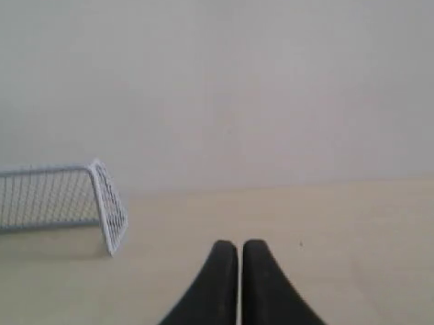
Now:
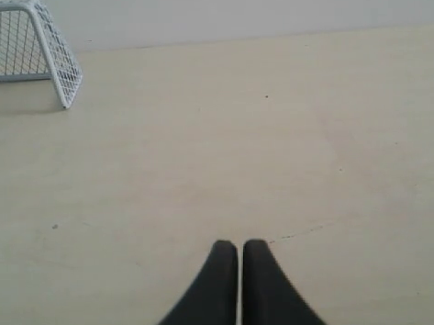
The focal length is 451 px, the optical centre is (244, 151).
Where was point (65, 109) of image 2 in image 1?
[110, 255]
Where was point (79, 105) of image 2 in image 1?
[123, 249]
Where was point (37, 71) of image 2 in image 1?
[86, 218]
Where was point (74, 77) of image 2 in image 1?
[121, 224]
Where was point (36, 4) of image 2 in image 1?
[96, 164]
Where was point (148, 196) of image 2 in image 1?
out of view
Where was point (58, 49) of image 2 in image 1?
[110, 200]
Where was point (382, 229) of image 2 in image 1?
out of view
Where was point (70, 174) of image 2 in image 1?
[112, 323]
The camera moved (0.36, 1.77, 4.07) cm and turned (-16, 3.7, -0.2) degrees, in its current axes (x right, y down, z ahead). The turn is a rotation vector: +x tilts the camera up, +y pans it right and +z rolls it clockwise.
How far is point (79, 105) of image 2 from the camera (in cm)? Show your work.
Same point in image 1: (123, 249)
Lens distortion: small
Corrected for the turn = (123, 249) rotated by (16, -3.7, 0.2) degrees = (94, 122)
Disparity in y = 122 − 105 = 17 px
Pixels from centre = 122 − 151 = -29 px
Depth = (focal length × move down − pixels from centre × move ahead) ÷ disparity = (451 × 1.77 − (-29) × 4.07) ÷ 17 = (798.27 − (-118.03)) ÷ 17 = 916.3 ÷ 17 = 53.9 cm
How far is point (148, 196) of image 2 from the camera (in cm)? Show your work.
Same point in image 1: out of view, so can't triangulate
Depth by eye ≈ 39.9 cm
